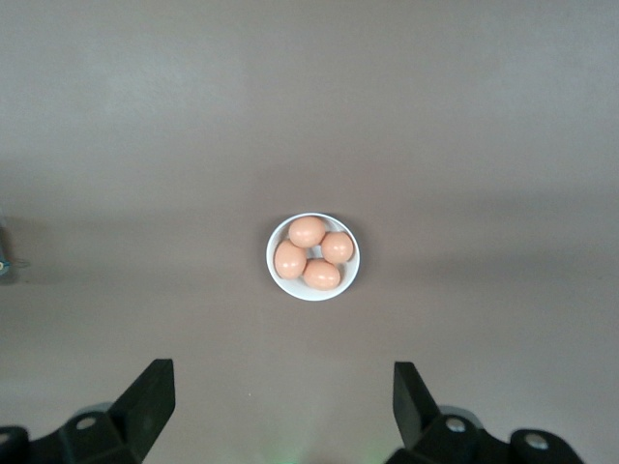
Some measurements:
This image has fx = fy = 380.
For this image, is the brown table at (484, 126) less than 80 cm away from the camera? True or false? true
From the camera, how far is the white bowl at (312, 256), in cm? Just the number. 51.3
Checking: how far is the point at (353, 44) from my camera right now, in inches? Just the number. 17.7
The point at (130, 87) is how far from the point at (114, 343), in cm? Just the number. 39.2
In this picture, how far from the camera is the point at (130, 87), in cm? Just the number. 48.1
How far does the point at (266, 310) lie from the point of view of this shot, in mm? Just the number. 561
